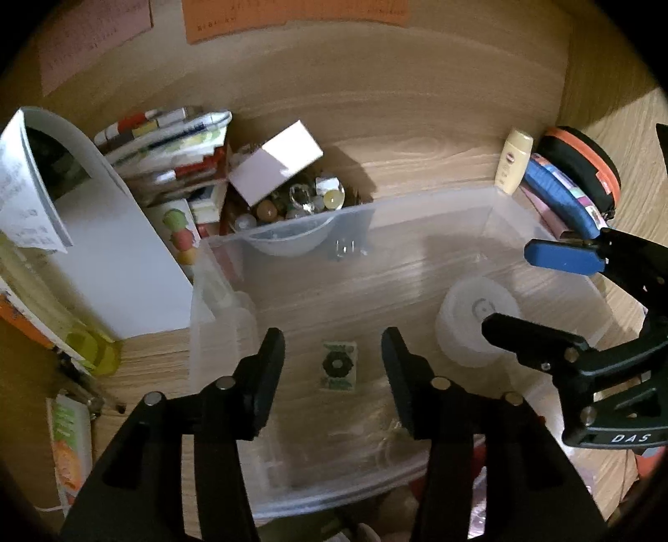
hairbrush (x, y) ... Hairbrush not visible.
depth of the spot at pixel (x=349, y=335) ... 19.4cm.
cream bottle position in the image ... (x=514, y=161)
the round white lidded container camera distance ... 15.5cm.
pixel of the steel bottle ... No steel bottle in this image.
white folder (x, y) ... (x=113, y=259)
